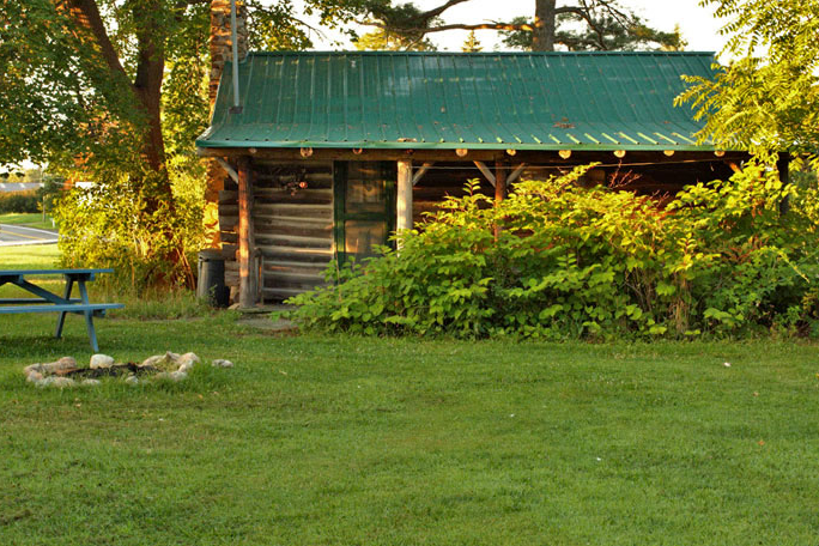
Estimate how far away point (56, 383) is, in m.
7.340
